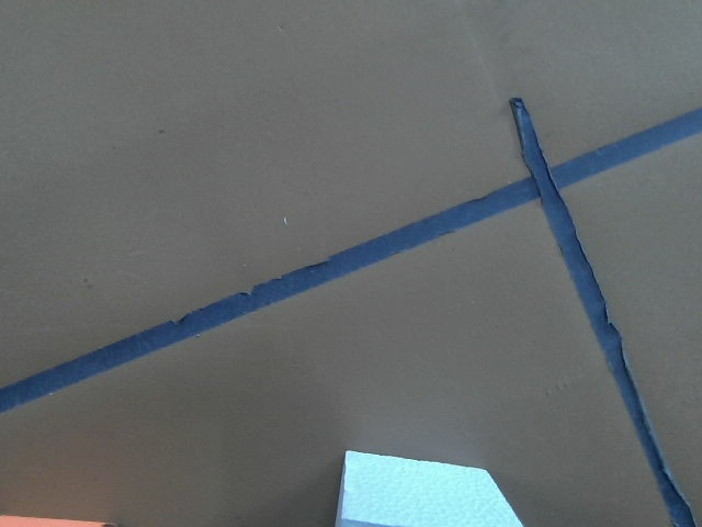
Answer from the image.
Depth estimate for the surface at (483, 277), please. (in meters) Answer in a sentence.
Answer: From the viewpoint of this photo, the surface at (483, 277) is 0.217 metres away.
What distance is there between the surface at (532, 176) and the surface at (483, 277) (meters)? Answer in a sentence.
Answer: The real-world distance between the surface at (532, 176) and the surface at (483, 277) is approximately 0.048 metres.
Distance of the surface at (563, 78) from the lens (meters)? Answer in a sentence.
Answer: The scene depth at the surface at (563, 78) is 0.219 metres.
